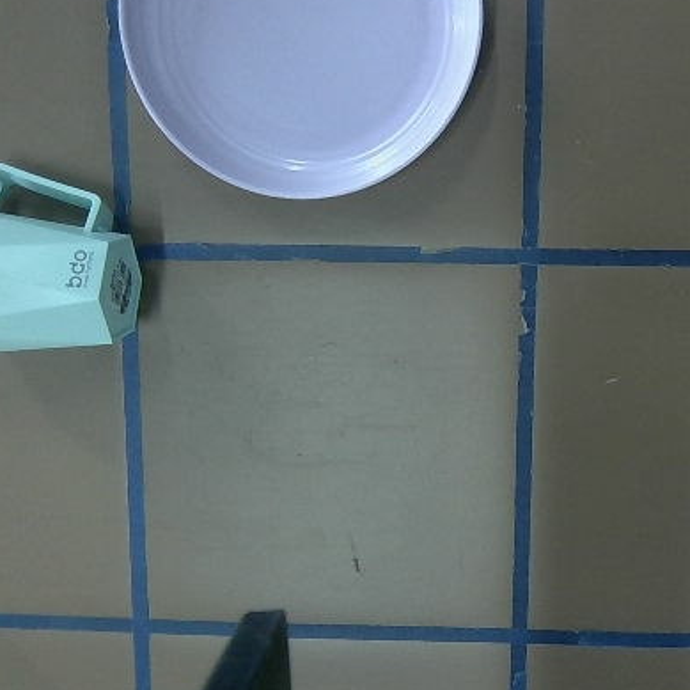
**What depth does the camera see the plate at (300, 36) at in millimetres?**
Estimated at 471 mm.

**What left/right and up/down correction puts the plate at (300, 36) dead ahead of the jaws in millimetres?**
112 mm to the left and 190 mm up should do it.

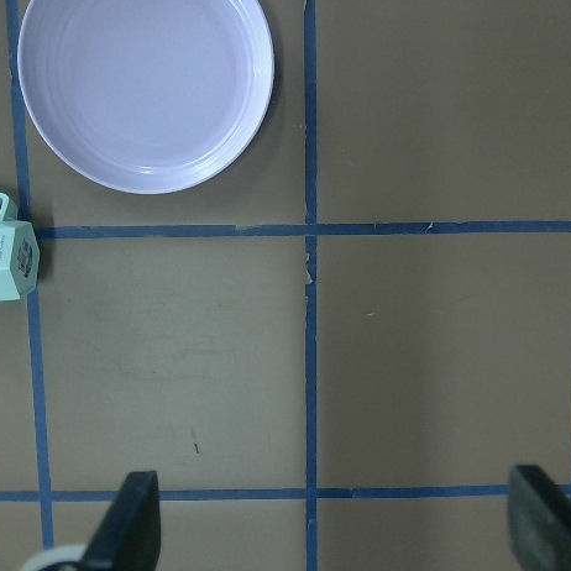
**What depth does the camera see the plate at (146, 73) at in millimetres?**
Estimated at 467 mm.

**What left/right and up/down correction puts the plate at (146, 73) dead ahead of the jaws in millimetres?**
128 mm to the left and 187 mm up should do it.

